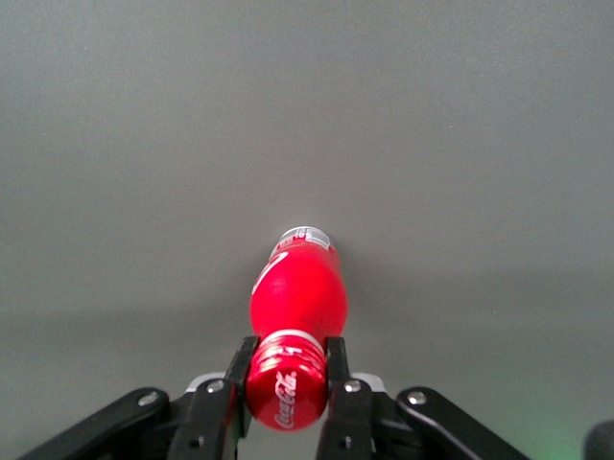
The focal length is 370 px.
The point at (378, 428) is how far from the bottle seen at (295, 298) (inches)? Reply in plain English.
About 3.3 in.
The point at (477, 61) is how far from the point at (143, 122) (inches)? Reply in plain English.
About 10.0 in.
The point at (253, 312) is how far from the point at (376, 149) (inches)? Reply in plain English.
About 6.8 in.
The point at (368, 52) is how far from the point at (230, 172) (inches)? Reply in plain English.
About 5.4 in.
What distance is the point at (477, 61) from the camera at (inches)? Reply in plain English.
About 10.8 in.
